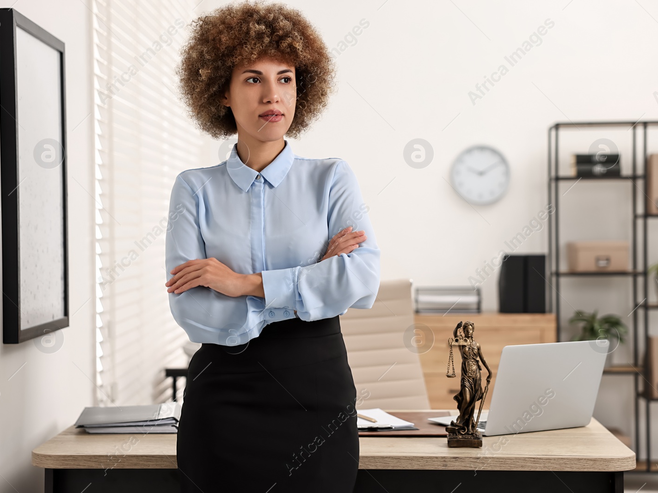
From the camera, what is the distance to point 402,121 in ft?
12.7

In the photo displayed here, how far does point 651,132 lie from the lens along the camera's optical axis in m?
3.84

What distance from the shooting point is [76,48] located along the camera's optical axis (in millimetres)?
2012

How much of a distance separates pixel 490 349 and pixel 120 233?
2.11 m

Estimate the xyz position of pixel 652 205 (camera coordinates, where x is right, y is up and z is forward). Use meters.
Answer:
(1.85, 0.23, 3.61)

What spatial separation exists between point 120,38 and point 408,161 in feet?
6.48

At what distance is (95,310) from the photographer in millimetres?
2136

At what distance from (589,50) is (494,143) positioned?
80 cm

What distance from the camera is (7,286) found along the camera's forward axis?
5.08 ft

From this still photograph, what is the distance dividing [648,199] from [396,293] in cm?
198

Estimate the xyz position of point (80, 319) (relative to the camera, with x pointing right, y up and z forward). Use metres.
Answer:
(-0.80, -0.24, 2.02)

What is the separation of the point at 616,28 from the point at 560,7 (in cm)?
36

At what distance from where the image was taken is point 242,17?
1.43 metres

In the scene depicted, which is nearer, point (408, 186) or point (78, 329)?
point (78, 329)

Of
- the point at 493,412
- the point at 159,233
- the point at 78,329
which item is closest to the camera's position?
the point at 493,412

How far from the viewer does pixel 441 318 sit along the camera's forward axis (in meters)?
3.50

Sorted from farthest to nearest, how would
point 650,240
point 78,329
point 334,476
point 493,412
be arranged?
1. point 650,240
2. point 78,329
3. point 493,412
4. point 334,476

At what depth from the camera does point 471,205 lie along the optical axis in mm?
3873

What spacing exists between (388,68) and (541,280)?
156cm

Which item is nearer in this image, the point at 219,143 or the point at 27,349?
the point at 27,349

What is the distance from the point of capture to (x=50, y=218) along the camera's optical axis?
176 cm

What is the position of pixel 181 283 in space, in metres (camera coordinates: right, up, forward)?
(-0.31, -0.08, 1.34)
